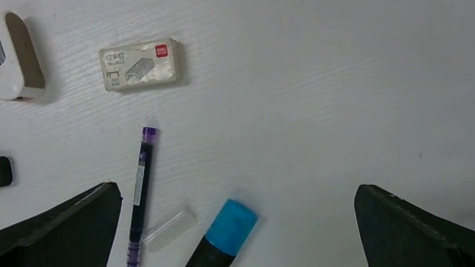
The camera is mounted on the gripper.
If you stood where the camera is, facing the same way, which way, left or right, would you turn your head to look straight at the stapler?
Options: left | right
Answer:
left
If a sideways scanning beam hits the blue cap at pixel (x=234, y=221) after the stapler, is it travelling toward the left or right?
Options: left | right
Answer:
right
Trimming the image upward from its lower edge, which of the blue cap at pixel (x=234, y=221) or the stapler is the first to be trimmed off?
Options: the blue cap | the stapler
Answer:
the blue cap
